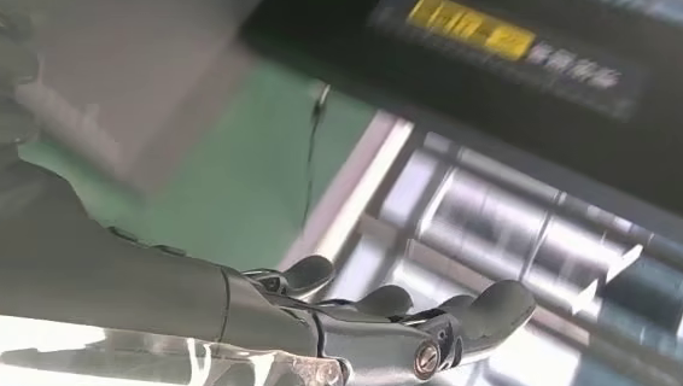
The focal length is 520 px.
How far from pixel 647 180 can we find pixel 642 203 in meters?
0.014

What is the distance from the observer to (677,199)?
0.270 metres

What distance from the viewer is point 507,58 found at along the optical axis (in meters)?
0.327

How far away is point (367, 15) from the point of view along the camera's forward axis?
0.365 meters

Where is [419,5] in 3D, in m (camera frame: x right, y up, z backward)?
(0.056, 0.133, -0.359)

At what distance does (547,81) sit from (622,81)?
0.045m

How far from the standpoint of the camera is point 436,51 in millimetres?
341

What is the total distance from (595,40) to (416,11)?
0.400 ft

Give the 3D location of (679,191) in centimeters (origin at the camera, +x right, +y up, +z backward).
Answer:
(18.9, 0.1, -27.2)

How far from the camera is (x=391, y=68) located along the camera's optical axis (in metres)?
0.344

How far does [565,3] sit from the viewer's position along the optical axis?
0.334 meters

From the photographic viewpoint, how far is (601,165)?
0.942 feet

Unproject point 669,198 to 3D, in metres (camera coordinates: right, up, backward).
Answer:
(0.182, -0.003, -0.271)

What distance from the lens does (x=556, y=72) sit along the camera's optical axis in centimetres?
31.5

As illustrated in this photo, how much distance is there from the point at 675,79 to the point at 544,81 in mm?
78

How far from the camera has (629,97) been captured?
0.298 meters

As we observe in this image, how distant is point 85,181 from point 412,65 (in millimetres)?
222

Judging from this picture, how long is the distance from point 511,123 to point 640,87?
83 millimetres
